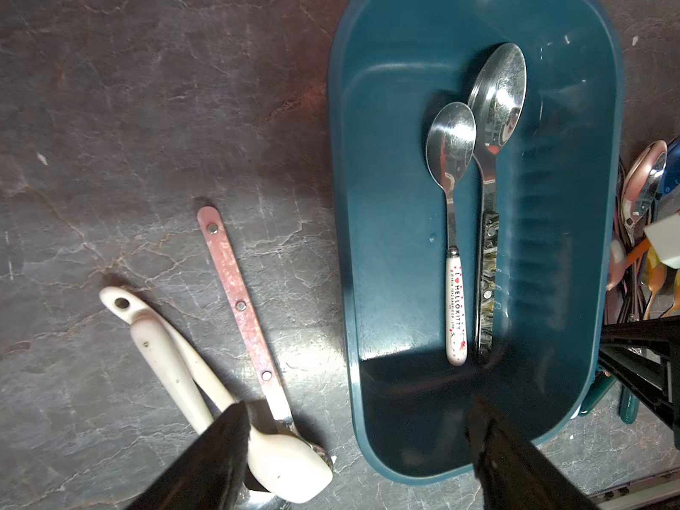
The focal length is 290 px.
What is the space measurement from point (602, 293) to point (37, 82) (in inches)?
13.03

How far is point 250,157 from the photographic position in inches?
6.88

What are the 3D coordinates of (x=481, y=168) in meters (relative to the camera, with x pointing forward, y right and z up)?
(0.196, 0.100, 0.058)

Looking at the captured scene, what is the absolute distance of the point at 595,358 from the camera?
18.1 cm

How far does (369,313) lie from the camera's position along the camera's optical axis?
204mm

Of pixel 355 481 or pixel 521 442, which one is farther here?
pixel 355 481

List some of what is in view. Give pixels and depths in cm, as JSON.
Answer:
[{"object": "pink-handled spoon", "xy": [237, 287], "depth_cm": 17.6}, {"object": "white ceramic spoon", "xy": [167, 354], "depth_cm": 17.0}]

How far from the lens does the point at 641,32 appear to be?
217 mm

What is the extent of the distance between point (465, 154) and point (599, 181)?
0.253ft

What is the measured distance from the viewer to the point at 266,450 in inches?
7.22

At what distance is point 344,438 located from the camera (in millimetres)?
221

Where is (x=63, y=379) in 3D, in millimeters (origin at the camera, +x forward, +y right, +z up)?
(175, -157, -66)

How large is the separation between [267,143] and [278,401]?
0.505 ft

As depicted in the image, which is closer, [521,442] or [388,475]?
[521,442]

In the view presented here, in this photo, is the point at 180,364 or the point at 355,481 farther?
the point at 355,481

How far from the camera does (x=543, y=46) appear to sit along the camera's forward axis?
161 mm

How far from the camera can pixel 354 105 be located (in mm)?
179

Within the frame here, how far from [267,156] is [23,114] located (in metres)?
0.115
